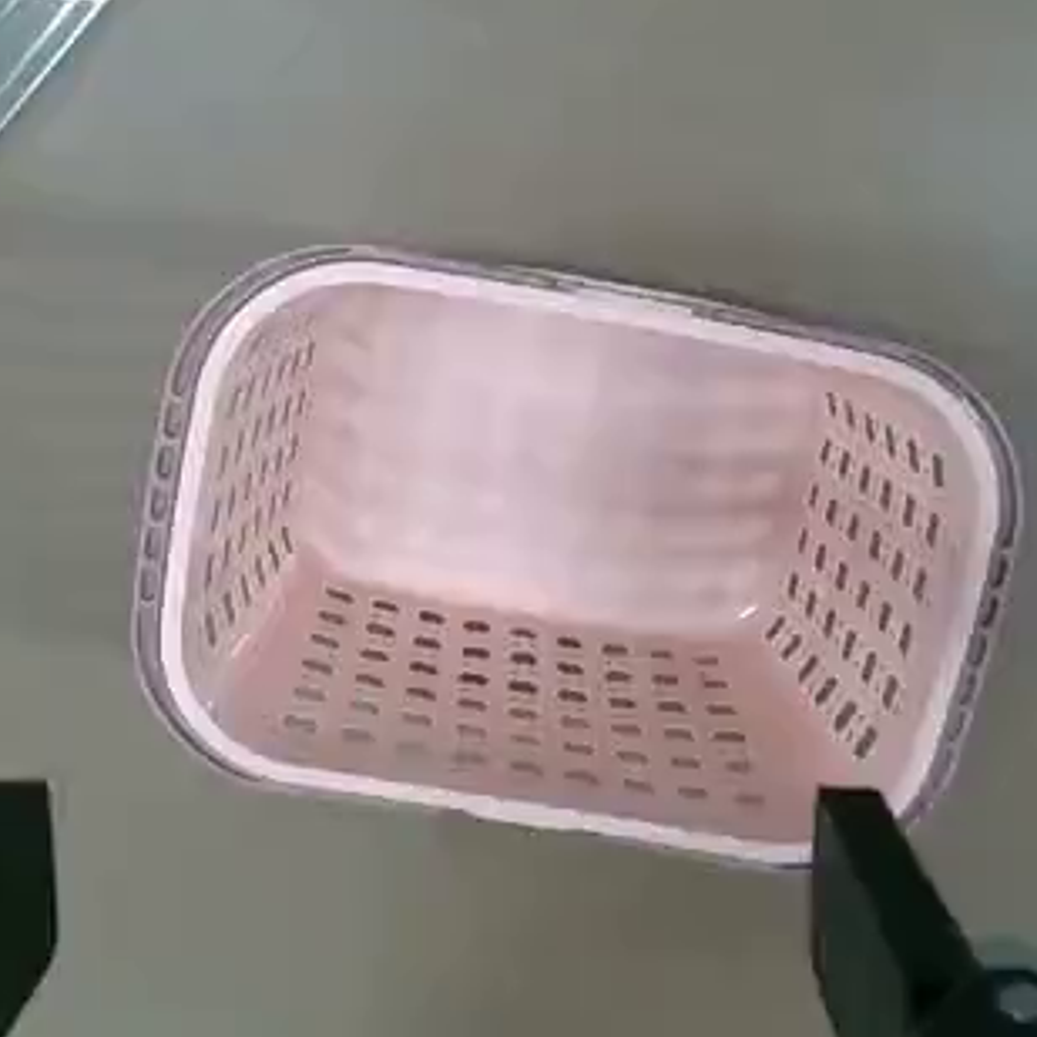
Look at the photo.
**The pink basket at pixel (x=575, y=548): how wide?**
20.0 cm

